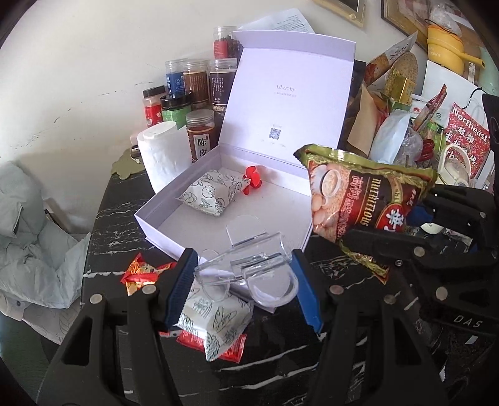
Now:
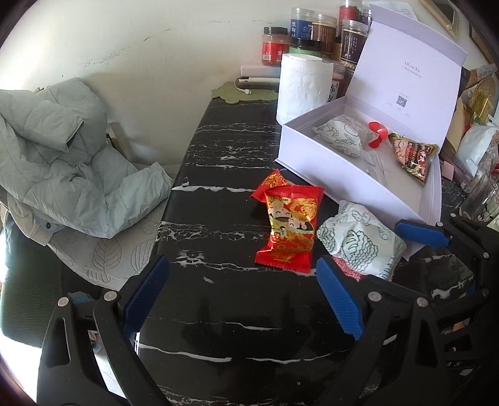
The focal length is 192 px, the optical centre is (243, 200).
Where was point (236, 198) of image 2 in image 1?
[118, 280]
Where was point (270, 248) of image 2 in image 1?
hidden
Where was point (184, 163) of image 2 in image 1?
[88, 252]
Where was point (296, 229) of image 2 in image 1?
hidden
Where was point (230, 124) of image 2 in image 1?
[119, 206]
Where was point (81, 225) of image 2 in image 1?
[42, 301]
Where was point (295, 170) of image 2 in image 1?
[160, 246]
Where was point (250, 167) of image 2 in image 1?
[127, 250]
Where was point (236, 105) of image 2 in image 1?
[127, 180]
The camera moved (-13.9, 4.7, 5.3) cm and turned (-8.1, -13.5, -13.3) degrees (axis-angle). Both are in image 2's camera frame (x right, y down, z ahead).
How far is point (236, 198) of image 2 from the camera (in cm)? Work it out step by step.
Match in image 1: (118, 280)
Lens distortion: too large to triangulate
Depth ≈ 22.3 cm
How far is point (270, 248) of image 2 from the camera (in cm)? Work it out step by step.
Match in image 1: hidden, so can't triangulate
Depth ≈ 16.8 cm
